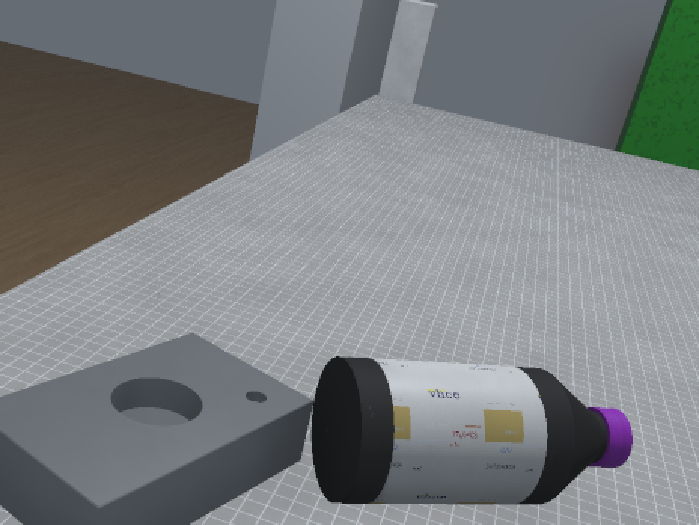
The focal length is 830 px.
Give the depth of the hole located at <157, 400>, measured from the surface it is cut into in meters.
0.016
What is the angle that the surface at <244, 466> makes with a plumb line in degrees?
0
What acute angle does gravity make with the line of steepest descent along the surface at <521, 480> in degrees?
6
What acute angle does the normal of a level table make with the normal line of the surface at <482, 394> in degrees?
26
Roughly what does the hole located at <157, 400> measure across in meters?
0.041
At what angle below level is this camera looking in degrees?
19
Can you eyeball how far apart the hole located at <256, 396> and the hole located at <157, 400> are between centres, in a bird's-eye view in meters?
0.048
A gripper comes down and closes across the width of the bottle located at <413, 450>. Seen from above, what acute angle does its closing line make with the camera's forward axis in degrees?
17
